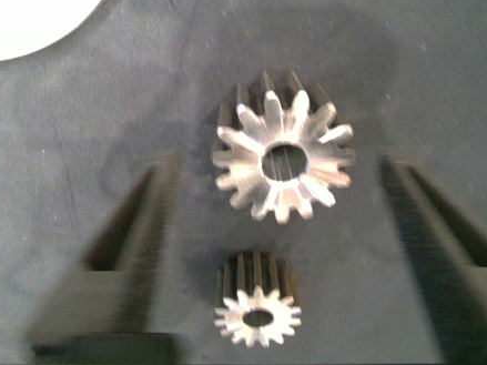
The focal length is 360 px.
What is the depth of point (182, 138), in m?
0.153
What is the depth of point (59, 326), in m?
0.065
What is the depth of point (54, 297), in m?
0.070
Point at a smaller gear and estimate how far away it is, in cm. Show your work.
Position in the image: (257, 316)
Opposite edges: (258, 252), (258, 341)
Size in pixels = 341 - 252 = 89 px
Actual size ≈ 4.4 cm
Depth = focal length · actual size / size in pixels = 360 · 4.4 / 89 = 17.8 cm
